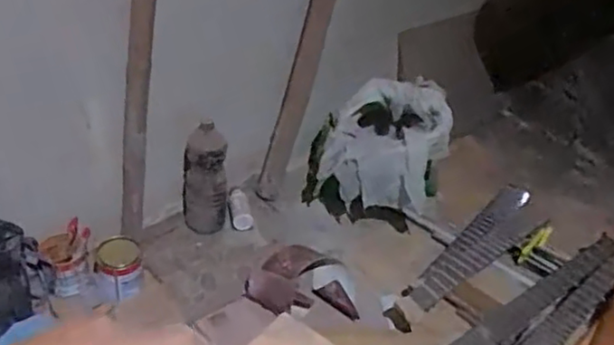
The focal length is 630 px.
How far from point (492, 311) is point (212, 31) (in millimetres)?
876

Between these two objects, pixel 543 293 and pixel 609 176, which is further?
pixel 609 176

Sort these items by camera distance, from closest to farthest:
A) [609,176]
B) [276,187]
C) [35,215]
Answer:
1. [35,215]
2. [276,187]
3. [609,176]

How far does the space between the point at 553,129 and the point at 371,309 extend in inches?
36.30

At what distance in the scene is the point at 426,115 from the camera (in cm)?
157.6

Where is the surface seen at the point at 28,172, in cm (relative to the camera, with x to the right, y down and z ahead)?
(-60.3, -0.1, 128.7)

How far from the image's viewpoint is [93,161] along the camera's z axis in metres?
1.340

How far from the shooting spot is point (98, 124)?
1321mm

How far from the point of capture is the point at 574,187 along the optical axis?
6.498 feet

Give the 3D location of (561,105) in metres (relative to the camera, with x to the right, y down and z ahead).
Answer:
(0.723, -0.194, 1.976)

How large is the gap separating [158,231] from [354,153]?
54.0 centimetres

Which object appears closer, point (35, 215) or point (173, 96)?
point (35, 215)

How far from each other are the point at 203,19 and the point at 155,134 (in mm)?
301

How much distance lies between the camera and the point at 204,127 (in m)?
1.485

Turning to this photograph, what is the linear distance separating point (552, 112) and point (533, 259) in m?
0.581

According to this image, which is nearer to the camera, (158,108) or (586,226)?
(158,108)

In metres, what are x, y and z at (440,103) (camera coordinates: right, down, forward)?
(0.307, -0.163, 1.562)

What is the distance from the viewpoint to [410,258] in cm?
164.3

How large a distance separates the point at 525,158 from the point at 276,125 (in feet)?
2.665

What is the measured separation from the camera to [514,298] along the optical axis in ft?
4.824

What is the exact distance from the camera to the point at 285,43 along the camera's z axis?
5.178 ft

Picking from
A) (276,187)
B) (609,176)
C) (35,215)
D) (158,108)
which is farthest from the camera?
(609,176)

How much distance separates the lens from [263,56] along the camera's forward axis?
1571 millimetres
